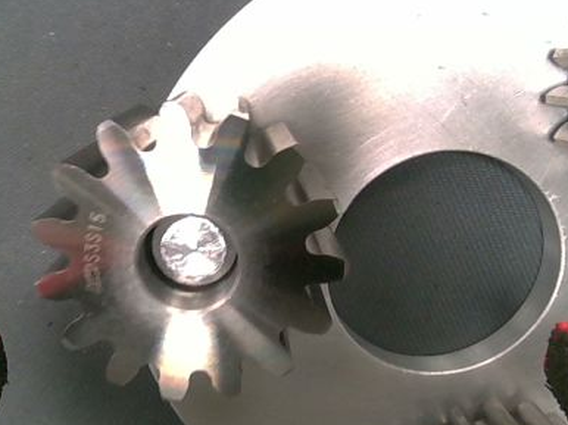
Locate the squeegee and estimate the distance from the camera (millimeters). I'd need a view that shows the squeegee, and this one doesn't.
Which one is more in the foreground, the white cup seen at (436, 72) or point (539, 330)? I can't find the white cup in this picture.
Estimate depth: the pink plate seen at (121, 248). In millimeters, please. The camera can't see the pink plate from here.
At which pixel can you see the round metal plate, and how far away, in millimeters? (442, 28), 114 mm
